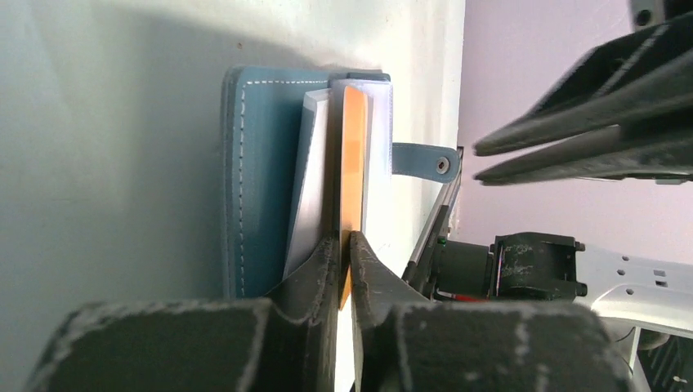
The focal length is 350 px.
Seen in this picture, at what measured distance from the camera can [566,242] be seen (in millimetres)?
363

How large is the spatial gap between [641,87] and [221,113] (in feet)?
0.388

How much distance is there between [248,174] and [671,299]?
1.297 feet

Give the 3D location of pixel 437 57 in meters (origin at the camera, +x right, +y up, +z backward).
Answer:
(0.091, 0.143, -0.358)

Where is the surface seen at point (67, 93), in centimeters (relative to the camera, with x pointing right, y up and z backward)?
(-4.8, 1.8, -6.0)

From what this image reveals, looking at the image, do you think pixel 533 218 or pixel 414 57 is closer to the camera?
pixel 414 57

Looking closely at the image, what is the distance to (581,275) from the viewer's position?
1.109ft

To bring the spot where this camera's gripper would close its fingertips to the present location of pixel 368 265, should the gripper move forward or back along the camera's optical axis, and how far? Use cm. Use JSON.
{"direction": "back", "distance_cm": 4.6}

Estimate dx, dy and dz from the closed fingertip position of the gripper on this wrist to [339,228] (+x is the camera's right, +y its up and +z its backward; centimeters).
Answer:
(-0.2, 0.6, 1.7)

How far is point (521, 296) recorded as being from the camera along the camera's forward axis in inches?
13.77

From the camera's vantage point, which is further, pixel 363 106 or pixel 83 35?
pixel 363 106

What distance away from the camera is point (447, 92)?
443mm

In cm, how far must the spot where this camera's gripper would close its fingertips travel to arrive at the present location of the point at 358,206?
1.8

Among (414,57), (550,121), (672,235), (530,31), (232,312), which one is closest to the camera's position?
(232,312)

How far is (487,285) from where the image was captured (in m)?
0.380

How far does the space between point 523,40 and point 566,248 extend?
1.209 ft

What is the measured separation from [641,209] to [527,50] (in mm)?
336

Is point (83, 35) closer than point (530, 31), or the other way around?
point (83, 35)

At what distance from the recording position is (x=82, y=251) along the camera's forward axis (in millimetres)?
64

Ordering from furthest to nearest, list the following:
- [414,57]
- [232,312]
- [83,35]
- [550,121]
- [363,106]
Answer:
[414,57], [363,106], [550,121], [83,35], [232,312]

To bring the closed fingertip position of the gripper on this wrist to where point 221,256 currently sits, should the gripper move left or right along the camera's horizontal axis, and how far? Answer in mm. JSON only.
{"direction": "left", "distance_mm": 34}

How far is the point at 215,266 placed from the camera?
0.097 m

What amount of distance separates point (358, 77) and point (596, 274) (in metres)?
0.316

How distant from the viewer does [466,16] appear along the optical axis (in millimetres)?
568

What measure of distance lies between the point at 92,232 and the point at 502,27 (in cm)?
64.2

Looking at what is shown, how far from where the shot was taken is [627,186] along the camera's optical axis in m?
0.587

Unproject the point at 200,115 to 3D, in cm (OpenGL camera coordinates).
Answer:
(-3.6, 2.0, -8.6)
